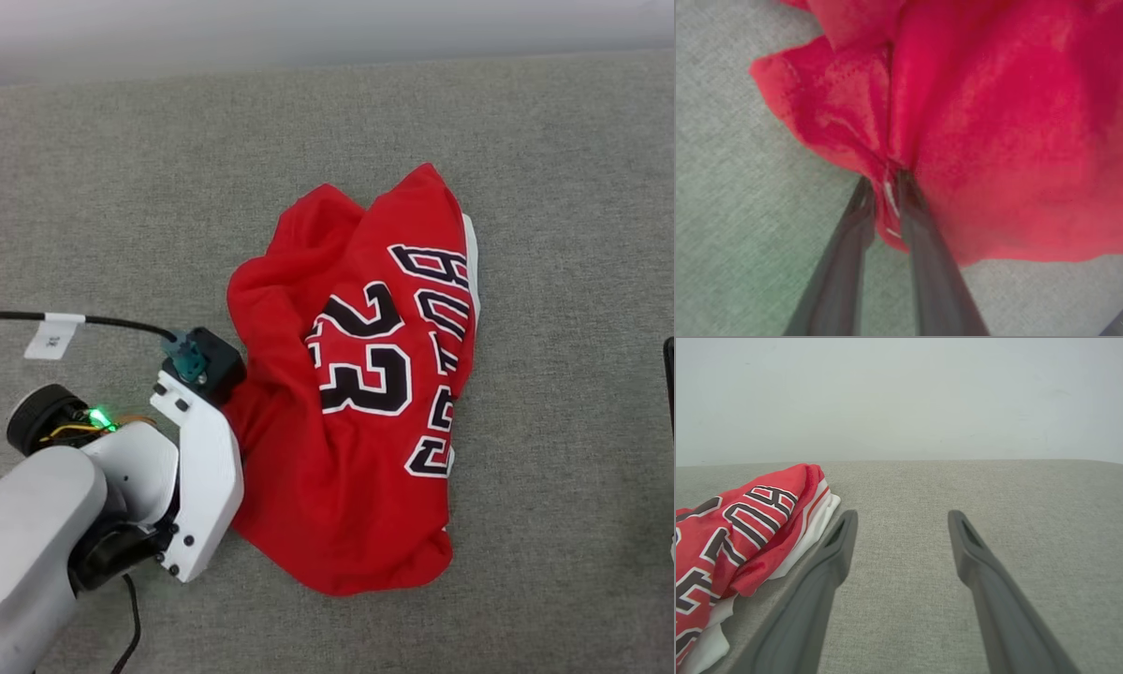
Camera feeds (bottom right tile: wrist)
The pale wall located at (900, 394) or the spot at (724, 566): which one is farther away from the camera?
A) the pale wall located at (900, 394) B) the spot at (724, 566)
A)

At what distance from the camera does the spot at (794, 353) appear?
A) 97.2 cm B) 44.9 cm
B)

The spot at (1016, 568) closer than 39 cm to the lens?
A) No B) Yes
B)

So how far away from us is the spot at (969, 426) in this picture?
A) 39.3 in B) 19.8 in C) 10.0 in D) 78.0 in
B)

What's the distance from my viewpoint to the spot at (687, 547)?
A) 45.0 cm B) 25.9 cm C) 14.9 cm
C)

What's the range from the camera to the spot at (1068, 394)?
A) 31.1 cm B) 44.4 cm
B)

